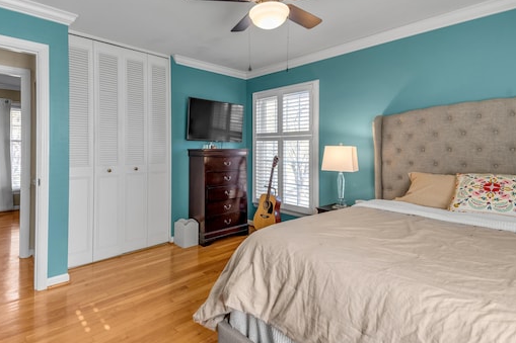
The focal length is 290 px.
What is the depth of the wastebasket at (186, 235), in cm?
365.4
